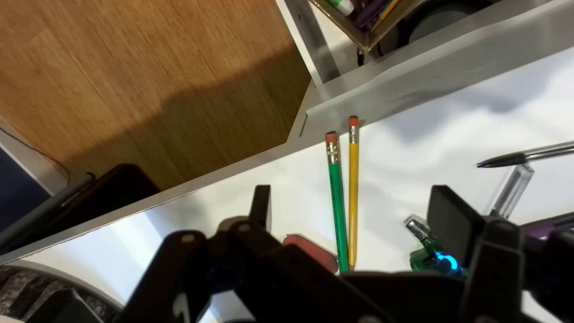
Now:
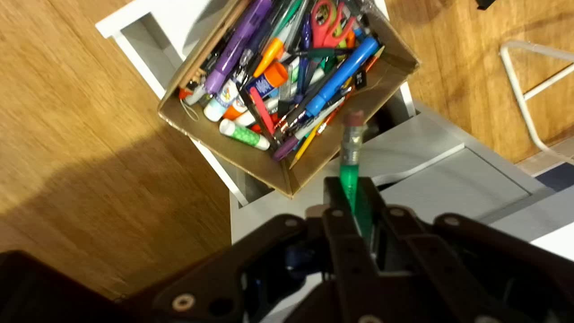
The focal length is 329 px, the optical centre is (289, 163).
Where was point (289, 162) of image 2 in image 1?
[370, 27]
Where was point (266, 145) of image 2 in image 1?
[350, 8]
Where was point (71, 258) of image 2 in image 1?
[171, 181]
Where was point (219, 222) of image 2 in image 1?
hidden
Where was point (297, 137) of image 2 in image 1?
out of view
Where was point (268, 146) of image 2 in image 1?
[352, 9]
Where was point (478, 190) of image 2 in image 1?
out of view
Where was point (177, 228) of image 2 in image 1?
hidden
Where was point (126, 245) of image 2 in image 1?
hidden
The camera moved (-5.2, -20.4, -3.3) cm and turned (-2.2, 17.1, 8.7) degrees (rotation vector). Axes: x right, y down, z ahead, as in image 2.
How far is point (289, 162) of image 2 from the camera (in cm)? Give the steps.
Match in image 1: (370, 27)
Lens distortion: small
With the camera's turn undone = (370, 27) rotated by (2.2, -17.1, -8.7) degrees = (249, 11)
Parallax in y = 11 - 162 = -151 px
Pixels from centre = 11 - 163 = -152 px
Depth = (focal length * move down - pixels from centre * move ahead) / parallax = (329 * (-20.4) - (-152) * (-3.3)) / (-151) = (-6711.6 - 501.6) / (-151) = -7213.2 / (-151) = 47.8 cm
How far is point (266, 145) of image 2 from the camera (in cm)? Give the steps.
Match in image 1: (350, 8)
Lens distortion: small
With the camera's turn undone = (350, 8) rotated by (2.2, -17.1, -8.7) degrees = (226, -8)
Parallax in y = -8 - 145 = -153 px
Pixels from centre = -8 - 163 = -171 px
Depth = (focal length * move down - pixels from centre * move ahead) / parallax = (329 * (-20.4) - (-171) * (-3.3)) / (-153) = (-6711.6 - 564.3) / (-153) = -7275.9 / (-153) = 47.6 cm
